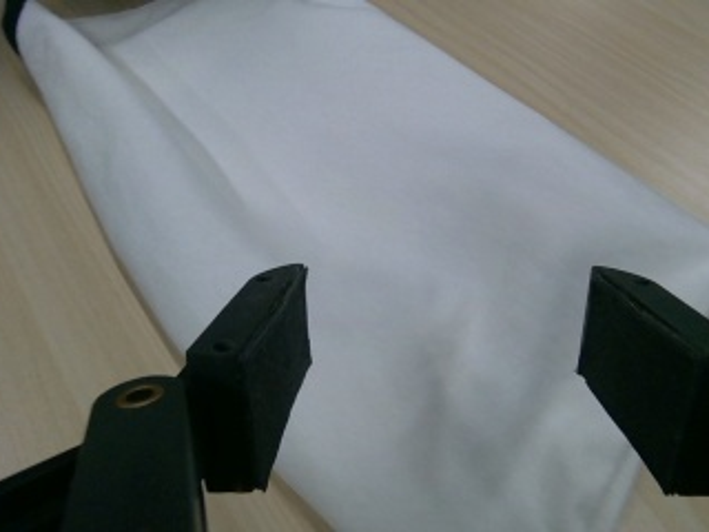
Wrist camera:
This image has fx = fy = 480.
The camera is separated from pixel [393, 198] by 215 millimeters.
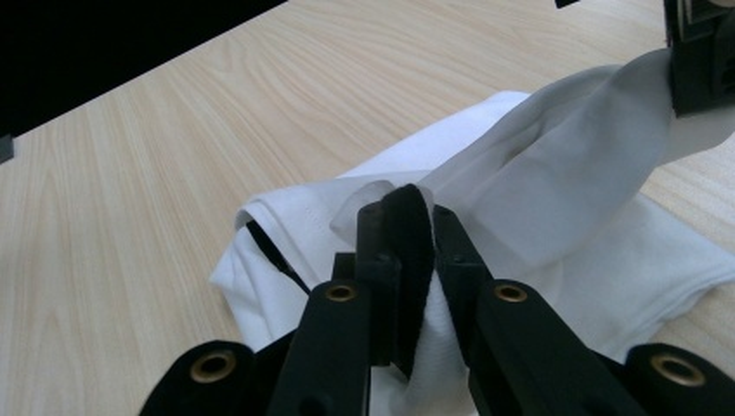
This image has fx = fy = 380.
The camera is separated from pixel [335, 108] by 274 millimeters.
